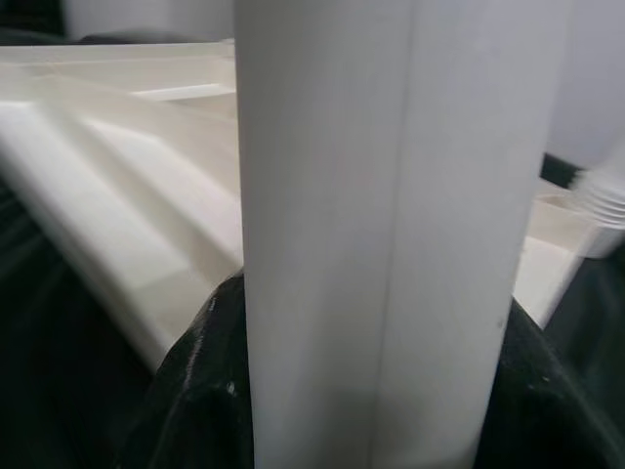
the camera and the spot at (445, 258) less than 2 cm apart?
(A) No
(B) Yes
A

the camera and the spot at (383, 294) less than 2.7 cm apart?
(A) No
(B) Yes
A

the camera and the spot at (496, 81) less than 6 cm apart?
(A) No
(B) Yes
B

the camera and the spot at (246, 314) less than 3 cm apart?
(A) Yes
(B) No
B

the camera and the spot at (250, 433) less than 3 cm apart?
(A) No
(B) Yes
A

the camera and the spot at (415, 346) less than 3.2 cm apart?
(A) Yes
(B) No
B

